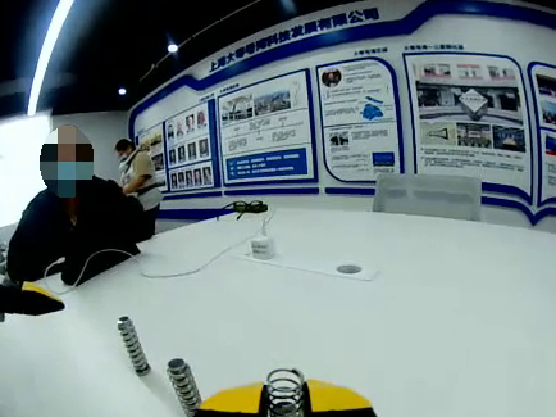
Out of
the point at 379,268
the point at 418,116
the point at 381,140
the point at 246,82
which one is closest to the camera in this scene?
the point at 379,268

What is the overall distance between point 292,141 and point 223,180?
3.323ft

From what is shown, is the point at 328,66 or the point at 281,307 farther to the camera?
the point at 328,66

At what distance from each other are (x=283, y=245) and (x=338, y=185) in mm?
1780

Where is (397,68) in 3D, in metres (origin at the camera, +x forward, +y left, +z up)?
(1.783, -0.913, 1.150)

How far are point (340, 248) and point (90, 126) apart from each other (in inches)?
196.39

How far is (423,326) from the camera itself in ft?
0.776

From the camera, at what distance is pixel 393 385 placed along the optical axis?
16.3 centimetres

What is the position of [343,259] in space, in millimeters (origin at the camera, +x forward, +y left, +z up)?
(471, -120, -91)

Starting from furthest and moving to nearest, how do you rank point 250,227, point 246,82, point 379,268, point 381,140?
point 246,82
point 381,140
point 250,227
point 379,268

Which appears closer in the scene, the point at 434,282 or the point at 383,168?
the point at 434,282

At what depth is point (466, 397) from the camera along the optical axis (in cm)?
12.8

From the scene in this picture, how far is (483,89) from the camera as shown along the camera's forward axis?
1413mm

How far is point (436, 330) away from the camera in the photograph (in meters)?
0.224

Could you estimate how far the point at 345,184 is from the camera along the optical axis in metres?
2.233

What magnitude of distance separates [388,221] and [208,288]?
2.018 ft

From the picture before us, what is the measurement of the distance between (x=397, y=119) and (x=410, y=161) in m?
0.335

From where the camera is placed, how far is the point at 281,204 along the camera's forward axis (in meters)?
2.661

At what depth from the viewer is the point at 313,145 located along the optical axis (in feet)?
7.698

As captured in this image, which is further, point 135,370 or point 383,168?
point 383,168

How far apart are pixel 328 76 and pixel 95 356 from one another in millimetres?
2412

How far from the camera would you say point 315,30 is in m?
2.108

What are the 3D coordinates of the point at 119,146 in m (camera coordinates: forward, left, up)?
(2.328, 1.568, 0.679)
